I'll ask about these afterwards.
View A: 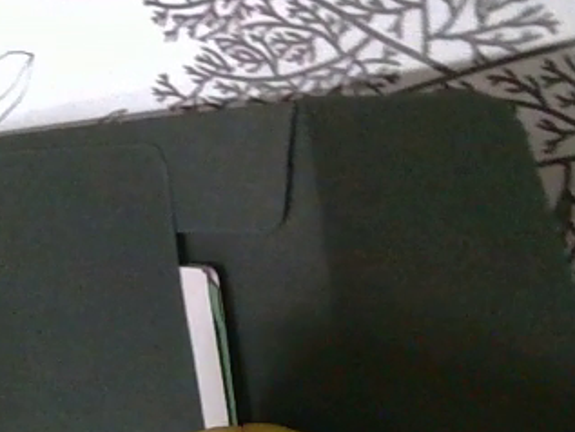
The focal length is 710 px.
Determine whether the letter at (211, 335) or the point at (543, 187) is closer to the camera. the point at (543, 187)
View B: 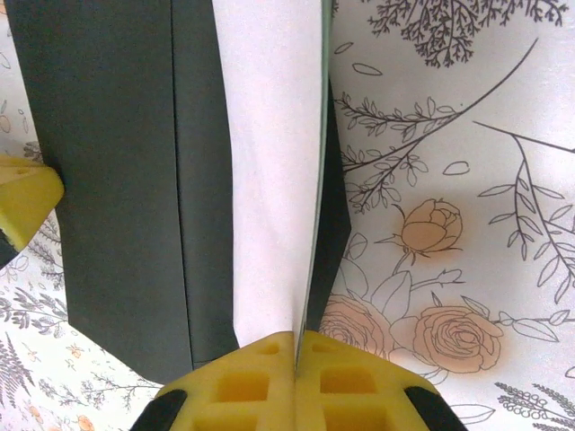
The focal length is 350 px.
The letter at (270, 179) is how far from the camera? 11.9 cm
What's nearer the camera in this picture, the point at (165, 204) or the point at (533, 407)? the point at (533, 407)
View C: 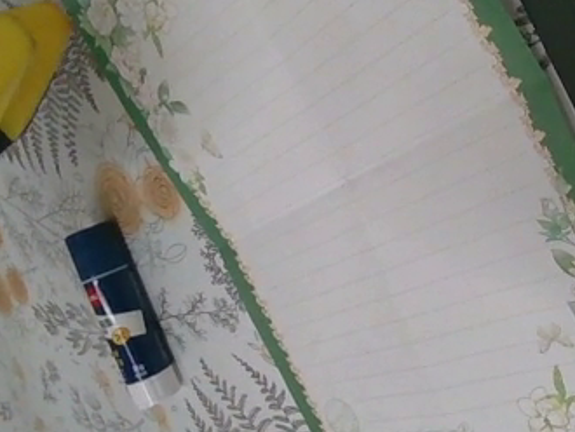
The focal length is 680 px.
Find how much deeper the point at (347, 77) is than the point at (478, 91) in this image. 3.3 cm
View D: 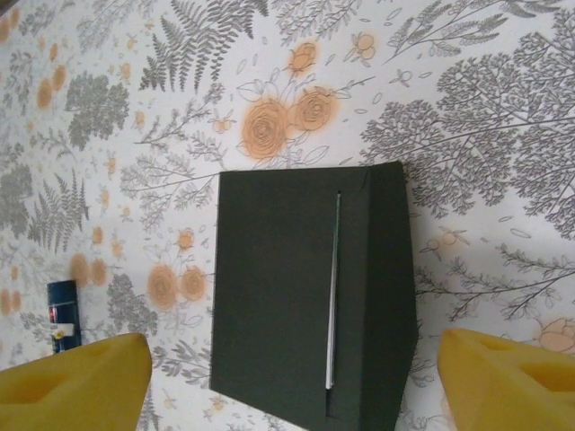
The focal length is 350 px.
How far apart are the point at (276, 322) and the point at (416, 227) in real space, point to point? 11.7 cm
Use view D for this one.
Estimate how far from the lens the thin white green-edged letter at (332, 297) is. 22.3 cm
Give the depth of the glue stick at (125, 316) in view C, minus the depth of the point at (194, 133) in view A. 26.4 cm
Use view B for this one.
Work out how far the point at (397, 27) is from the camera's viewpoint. 9.6 cm
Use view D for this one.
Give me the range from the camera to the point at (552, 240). 16.7 cm
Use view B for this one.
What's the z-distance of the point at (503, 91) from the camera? 9.0 cm
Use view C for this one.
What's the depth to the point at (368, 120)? 22.7 cm
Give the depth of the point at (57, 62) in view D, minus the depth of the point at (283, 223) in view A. 34.7 cm
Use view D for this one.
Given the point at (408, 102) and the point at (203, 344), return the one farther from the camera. the point at (203, 344)
